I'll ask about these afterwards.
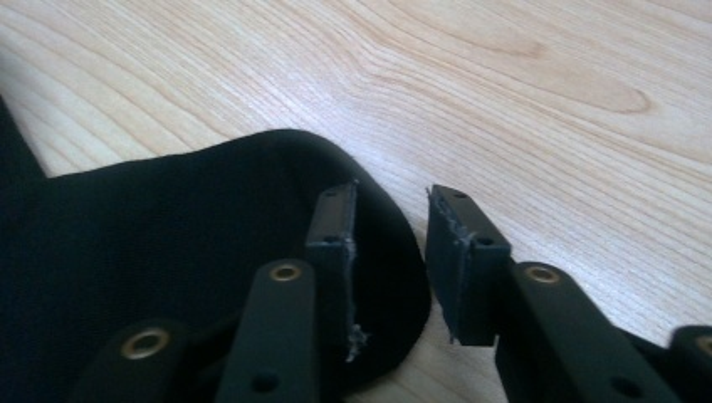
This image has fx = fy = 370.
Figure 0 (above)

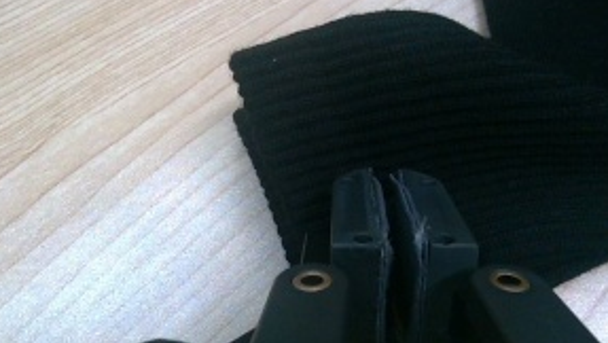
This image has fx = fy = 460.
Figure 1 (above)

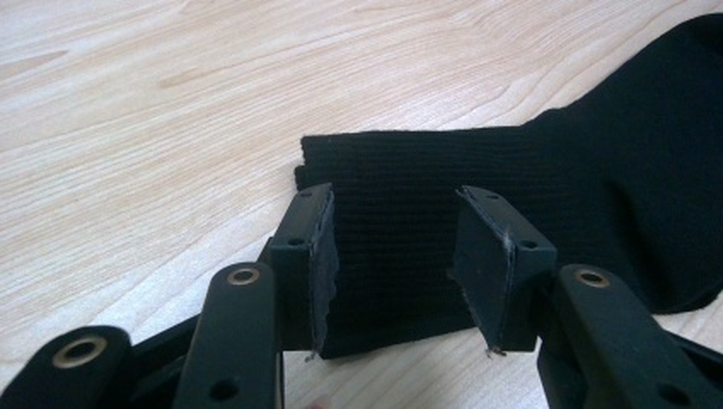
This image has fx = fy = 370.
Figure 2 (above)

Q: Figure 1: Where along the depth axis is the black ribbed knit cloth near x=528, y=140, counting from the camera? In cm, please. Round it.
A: 11
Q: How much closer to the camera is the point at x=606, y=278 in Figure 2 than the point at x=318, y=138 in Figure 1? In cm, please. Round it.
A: 4
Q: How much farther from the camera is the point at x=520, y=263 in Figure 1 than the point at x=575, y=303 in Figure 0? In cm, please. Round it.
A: 3
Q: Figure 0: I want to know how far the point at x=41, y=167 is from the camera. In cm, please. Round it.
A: 12
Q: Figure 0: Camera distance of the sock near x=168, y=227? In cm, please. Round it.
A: 10
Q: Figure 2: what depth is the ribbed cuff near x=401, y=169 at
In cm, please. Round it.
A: 14
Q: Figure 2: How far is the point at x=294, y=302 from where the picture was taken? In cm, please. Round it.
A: 7
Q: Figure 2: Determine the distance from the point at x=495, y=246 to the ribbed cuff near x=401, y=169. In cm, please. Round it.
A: 6
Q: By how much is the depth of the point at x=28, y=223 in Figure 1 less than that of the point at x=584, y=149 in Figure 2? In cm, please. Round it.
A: 4
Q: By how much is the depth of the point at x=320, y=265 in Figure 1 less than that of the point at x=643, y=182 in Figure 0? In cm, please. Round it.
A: 5
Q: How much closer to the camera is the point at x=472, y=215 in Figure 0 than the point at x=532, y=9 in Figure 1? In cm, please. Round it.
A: 6
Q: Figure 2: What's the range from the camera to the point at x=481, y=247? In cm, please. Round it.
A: 9
